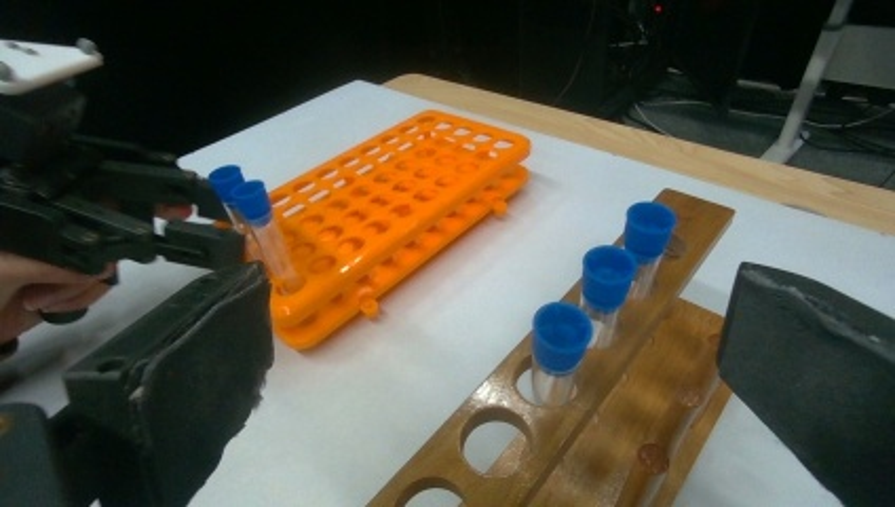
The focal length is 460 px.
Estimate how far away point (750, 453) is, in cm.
21.5
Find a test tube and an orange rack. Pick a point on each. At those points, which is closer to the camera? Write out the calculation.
Test tube: at (560, 334), depth ~ 13.1 cm
Orange rack: at (381, 205), depth ~ 33.5 cm
Depths: 13.1 < 33.5
Answer: test tube
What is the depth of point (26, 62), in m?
0.220
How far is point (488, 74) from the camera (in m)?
1.653
